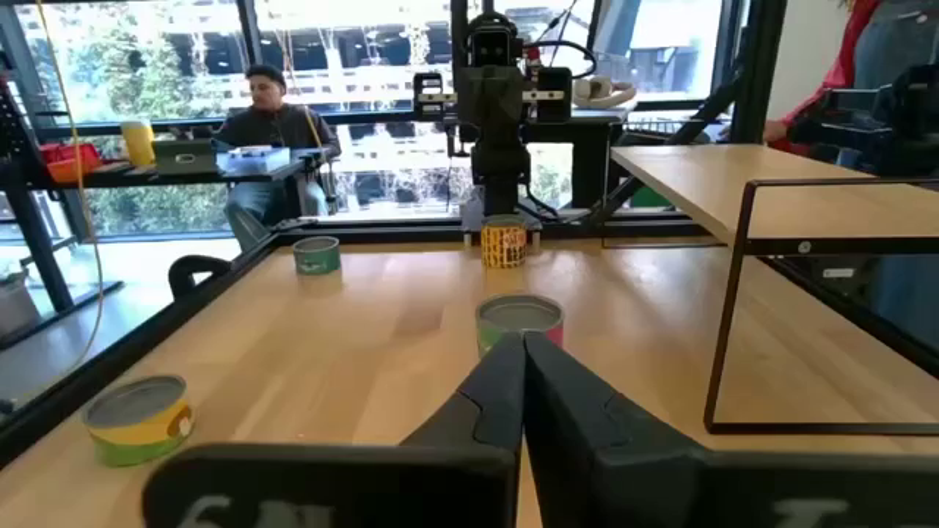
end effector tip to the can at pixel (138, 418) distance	33.9cm
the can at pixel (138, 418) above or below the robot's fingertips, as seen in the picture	below
